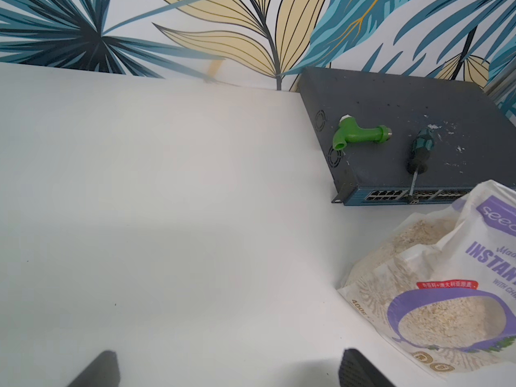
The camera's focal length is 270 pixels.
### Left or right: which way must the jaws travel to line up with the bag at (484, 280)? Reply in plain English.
With the gripper as reference, the bag at (484, 280) sits to the right.

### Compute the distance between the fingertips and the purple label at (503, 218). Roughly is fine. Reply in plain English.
The gap between the jaw tips and the purple label at (503, 218) is about 24cm.

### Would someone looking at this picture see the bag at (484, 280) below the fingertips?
No.

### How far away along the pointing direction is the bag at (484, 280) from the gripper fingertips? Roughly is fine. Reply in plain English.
For the fingertips to be even with the bag at (484, 280), the arm must advance 11cm.

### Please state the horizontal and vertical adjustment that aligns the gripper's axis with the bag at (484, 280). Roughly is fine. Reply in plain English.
To line the gripper up with the bag at (484, 280) in its own frame, it should move 21cm to the right and 7cm down.

